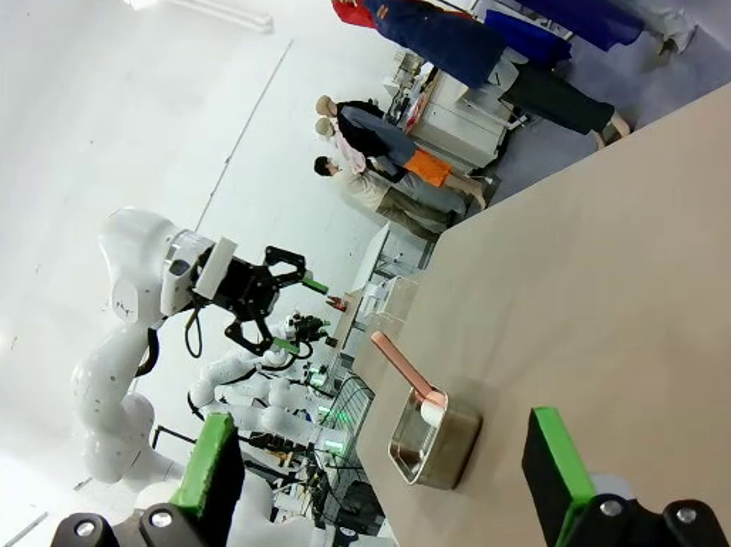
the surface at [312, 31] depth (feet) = 14.9
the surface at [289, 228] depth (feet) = 15.4
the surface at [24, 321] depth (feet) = 13.1
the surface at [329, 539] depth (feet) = 3.3
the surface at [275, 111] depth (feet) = 15.1
